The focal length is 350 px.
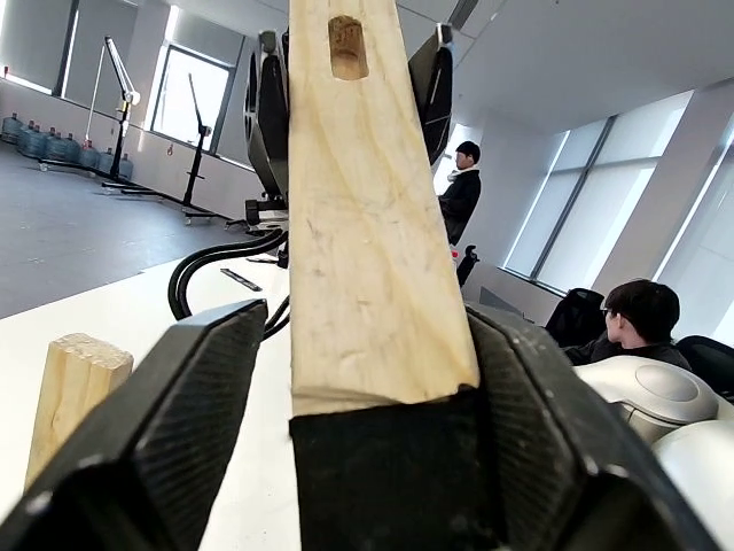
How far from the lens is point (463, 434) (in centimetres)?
6.7

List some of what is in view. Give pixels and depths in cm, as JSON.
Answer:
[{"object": "loose leg", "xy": [368, 231], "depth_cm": 10.1}]

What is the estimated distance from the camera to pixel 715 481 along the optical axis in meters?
0.181

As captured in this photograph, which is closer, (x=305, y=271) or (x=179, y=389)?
(x=179, y=389)

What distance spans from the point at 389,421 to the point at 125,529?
52 millimetres

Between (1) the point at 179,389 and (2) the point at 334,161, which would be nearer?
(1) the point at 179,389

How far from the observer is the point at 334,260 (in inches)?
3.76

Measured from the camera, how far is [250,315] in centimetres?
8.8

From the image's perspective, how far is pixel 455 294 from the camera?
0.088 m

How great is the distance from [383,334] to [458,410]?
0.85 inches

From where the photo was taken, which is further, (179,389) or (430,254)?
(430,254)

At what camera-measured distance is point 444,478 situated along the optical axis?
7.3 centimetres

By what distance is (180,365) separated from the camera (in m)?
0.066

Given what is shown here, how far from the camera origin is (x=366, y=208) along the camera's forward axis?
103 mm

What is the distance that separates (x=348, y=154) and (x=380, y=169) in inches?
0.40

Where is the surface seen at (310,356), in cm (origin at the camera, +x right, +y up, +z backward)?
(-1.2, -1.4, -7.6)

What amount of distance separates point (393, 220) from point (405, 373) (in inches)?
2.05

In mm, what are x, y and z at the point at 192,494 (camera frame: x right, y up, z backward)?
(-35, -41, -70)
